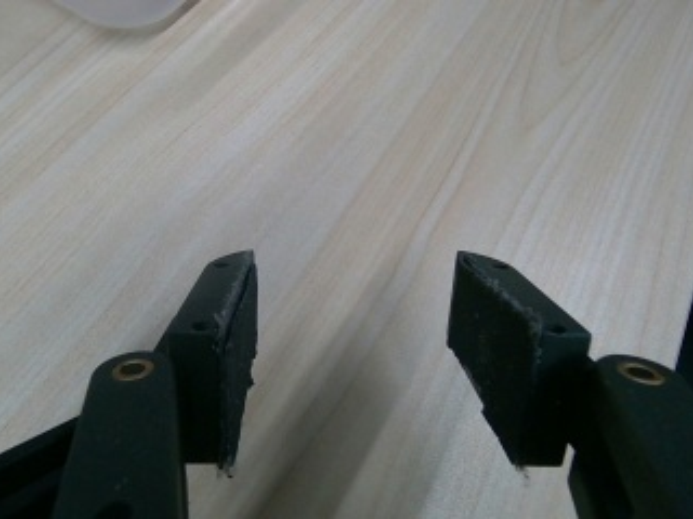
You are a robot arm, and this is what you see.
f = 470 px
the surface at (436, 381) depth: 13.0 cm
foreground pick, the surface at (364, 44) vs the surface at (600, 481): the surface at (600, 481)
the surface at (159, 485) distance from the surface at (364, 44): 16.8 cm
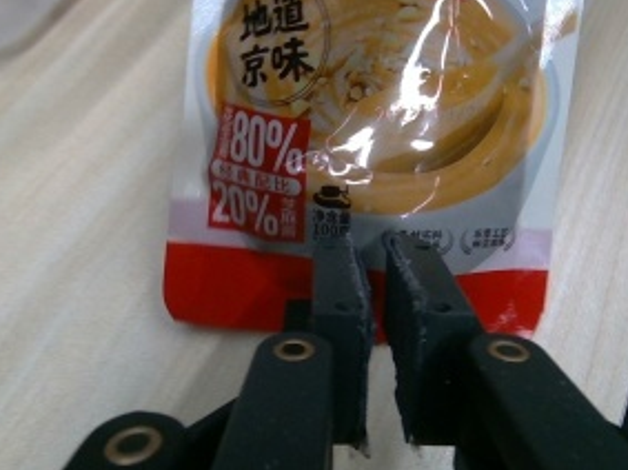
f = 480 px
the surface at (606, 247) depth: 13.5 cm
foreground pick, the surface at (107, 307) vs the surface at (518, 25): the surface at (518, 25)
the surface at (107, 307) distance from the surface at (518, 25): 11.6 cm
